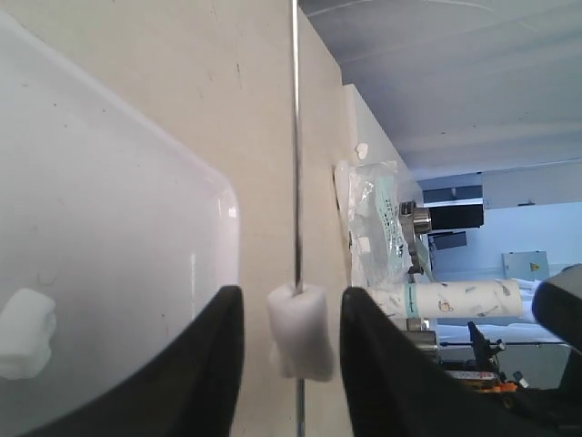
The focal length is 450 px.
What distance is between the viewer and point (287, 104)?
0.533 m

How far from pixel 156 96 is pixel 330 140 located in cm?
43.3

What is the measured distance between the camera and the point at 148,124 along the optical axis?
26.6cm

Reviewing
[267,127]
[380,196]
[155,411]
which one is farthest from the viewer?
[380,196]

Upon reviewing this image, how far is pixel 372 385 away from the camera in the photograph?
92mm

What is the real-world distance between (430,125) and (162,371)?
1394mm

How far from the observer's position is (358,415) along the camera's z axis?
0.105 m

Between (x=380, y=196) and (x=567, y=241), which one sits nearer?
(x=380, y=196)

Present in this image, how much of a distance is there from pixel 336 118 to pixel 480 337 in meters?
1.315

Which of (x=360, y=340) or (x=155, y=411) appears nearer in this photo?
(x=155, y=411)

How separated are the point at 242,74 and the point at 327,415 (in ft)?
1.237

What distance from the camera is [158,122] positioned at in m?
0.285

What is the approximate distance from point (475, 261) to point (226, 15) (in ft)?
14.562

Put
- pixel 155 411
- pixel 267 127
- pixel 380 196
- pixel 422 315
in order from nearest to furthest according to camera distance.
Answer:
pixel 155 411 → pixel 267 127 → pixel 380 196 → pixel 422 315

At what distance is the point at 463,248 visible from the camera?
172.43 inches

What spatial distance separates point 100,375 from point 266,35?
15.50 inches

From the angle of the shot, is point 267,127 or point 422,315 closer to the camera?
point 267,127

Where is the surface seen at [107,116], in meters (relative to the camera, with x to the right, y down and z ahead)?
(-0.096, -0.043, 0.238)

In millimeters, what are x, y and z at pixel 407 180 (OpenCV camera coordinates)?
(433, -64, 1644)

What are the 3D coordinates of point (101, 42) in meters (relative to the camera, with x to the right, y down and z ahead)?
(-0.103, -0.085, 0.247)

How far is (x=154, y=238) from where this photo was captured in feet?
0.850

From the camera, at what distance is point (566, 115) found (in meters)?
1.323

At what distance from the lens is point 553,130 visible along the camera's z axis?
1435mm
